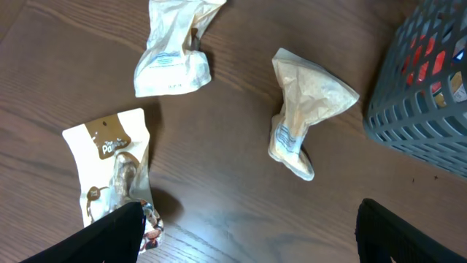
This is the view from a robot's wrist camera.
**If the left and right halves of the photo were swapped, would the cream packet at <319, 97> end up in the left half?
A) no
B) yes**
B) yes

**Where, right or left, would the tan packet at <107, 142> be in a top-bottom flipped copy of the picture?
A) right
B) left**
B) left

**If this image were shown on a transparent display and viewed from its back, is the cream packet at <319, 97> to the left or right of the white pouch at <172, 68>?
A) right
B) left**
B) left

